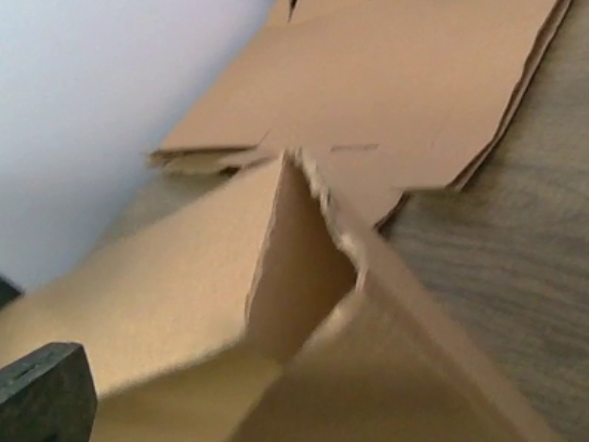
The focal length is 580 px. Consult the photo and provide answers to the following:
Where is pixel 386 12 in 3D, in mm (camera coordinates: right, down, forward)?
(107, -242, 649)

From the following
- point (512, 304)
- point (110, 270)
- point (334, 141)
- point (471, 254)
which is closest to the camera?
point (110, 270)

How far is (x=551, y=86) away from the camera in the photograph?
39.1 centimetres

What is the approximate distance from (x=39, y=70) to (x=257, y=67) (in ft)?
0.92

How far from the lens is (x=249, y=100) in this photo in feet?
2.39

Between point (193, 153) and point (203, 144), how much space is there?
0.04 meters

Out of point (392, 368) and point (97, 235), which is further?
point (97, 235)

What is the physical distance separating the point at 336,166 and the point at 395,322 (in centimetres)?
39.6

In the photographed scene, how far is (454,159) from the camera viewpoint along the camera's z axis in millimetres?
383

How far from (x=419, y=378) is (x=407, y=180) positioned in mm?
292

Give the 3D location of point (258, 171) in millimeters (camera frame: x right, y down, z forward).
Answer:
(-10, -14, 160)

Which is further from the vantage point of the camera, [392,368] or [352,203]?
[352,203]

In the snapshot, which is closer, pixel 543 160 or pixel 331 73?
pixel 543 160

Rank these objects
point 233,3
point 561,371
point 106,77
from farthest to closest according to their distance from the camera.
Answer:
1. point 233,3
2. point 106,77
3. point 561,371

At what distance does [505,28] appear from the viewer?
0.46 m

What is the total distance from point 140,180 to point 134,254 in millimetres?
698

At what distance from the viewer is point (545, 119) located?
374mm

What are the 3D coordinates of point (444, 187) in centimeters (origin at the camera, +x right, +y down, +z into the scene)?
(9.5, -2.1, 36.1)

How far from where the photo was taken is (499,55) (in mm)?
439

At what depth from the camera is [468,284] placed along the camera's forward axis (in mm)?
332

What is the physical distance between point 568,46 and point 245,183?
0.35 metres

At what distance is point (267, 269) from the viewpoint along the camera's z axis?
0.430 ft

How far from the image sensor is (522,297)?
30.2 cm
